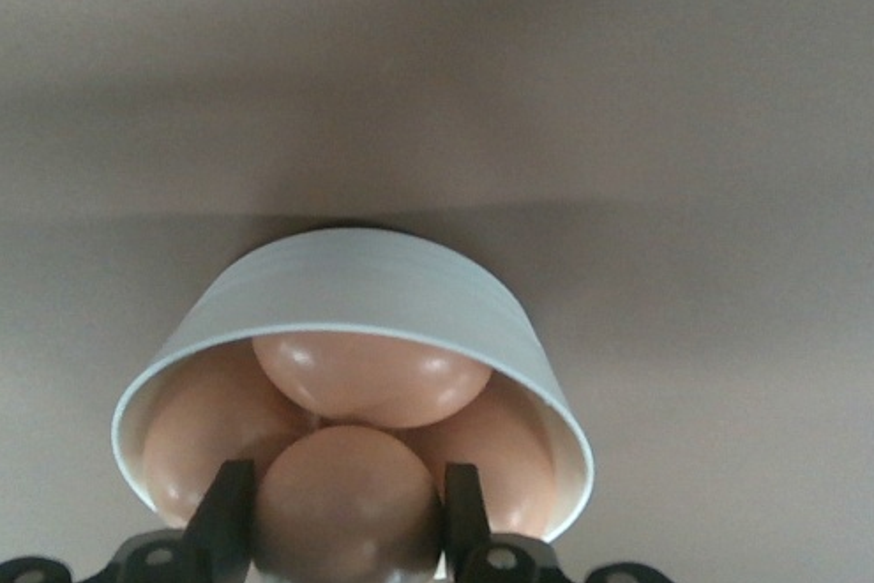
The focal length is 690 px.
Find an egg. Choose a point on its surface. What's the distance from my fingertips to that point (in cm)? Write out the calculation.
Where the fingertips would meet: at (353, 502), depth ≈ 16.4 cm
Egg: at (384, 382), depth ≈ 14.9 cm
Forward = object depth - fingertip depth = 14.9 - 16.4 = -1.5 cm
Right of the fingertips ≈ 0.8 cm
Down from the fingertips ≈ -3.2 cm
Distance = sqrt(forward^2 + right^2 + down^2) = sqrt((-1.5)^2 + 0.8^2 + (-3.2)^2) = 3.6 cm
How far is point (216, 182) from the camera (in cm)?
16.7
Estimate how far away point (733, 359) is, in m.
0.20
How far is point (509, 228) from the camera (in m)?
0.17
